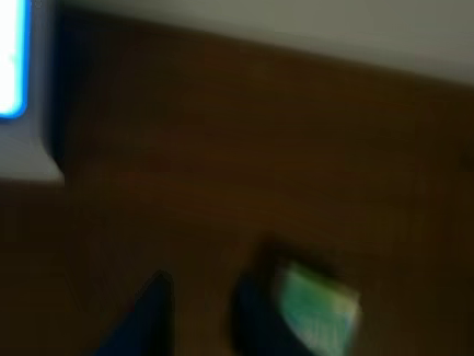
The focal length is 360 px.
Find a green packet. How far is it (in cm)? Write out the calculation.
Location: (318, 302)
Endpoints: (278, 296), (353, 331)
Span in pixels = √((353 − 278)² + (331 − 296)²) = 83 px
Physical span ≈ 5.5 cm
Depth = focal length × physical span / span in pixels = 360 × 5.5 / 83 = 23.9 cm
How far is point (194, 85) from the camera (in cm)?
27.5
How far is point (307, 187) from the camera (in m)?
0.264
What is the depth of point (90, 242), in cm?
24.9
